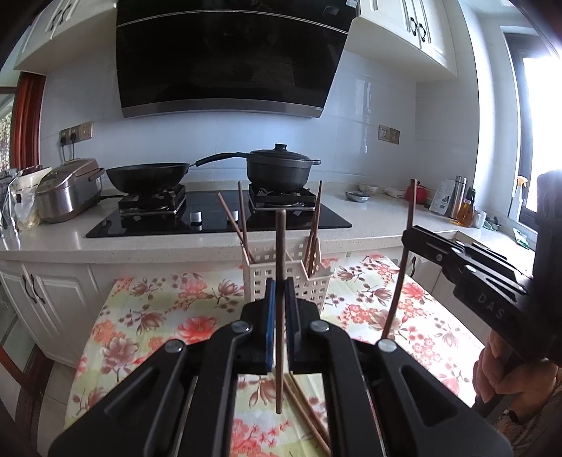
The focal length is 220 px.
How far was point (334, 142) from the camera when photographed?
1051 mm

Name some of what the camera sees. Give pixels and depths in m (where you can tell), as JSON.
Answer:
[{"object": "rice cooker", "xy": [68, 190]}, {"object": "wok", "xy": [146, 177], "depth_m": 0.528}, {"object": "lidded pot", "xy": [278, 170], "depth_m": 0.657}, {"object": "brown chopstick", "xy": [280, 246]}, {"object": "range hood", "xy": [228, 59], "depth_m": 0.611}, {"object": "black hob", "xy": [217, 218], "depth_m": 0.615}]

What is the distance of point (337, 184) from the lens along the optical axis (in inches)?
45.06

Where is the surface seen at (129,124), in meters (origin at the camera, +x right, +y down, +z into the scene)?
(-0.716, -0.507, 0.755)

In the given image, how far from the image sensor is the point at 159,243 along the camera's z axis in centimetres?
45.4

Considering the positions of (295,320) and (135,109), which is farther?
(135,109)

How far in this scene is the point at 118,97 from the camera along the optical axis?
2.209 ft

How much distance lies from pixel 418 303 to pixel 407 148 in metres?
1.12

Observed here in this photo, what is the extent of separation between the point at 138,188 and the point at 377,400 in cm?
71.1

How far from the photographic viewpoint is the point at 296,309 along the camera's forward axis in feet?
0.30

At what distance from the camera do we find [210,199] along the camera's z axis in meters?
0.78

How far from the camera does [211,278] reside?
1.624 feet

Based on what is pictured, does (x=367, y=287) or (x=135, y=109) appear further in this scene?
(x=135, y=109)

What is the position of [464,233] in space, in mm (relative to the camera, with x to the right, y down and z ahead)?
(789, 9, 677)

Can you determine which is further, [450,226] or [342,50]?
[450,226]

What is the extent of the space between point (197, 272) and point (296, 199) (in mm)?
403

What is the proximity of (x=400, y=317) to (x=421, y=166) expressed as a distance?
1127 mm

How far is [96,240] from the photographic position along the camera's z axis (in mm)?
428
